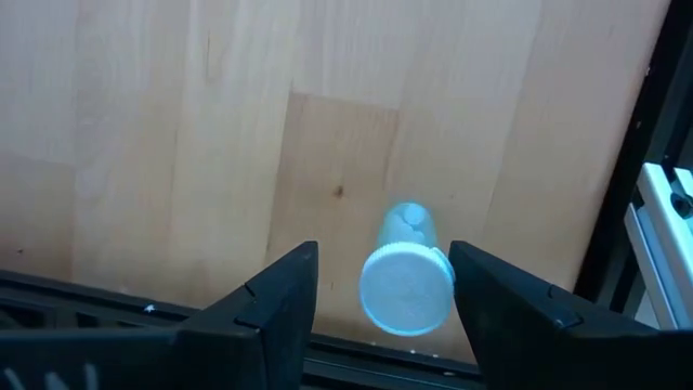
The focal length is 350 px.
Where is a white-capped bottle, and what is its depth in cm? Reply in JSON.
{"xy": [406, 284], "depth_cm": 9.6}
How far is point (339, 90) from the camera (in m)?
0.150
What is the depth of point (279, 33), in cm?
14.6
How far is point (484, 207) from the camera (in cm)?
15.7
